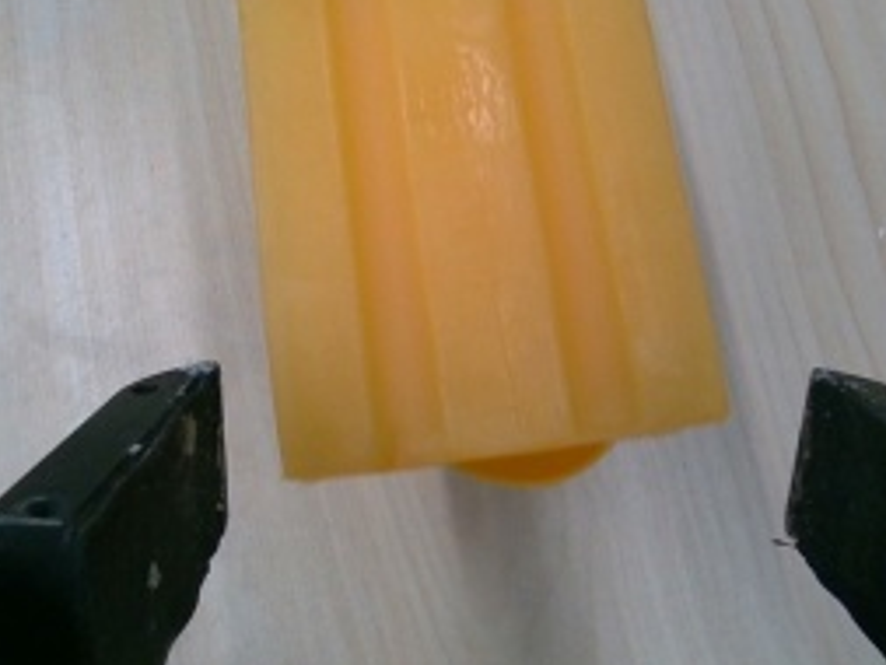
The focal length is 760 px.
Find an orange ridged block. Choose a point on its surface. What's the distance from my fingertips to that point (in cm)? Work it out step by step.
Where the fingertips would meet: pixel (493, 393), depth ≈ 11.2 cm
Orange ridged block: pixel (488, 323), depth ≈ 12.0 cm
Forward = object depth - fingertip depth = 12.0 - 11.2 = 0.8 cm
Right of the fingertips ≈ 0.0 cm
Down from the fingertips ≈ -1.1 cm
Distance = sqrt(forward^2 + right^2 + down^2) = sqrt(0.8^2 + 0.0^2 + (-1.1)^2) = 1.4 cm
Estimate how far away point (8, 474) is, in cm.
19.8
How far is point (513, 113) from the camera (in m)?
0.127
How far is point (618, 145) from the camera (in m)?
0.128
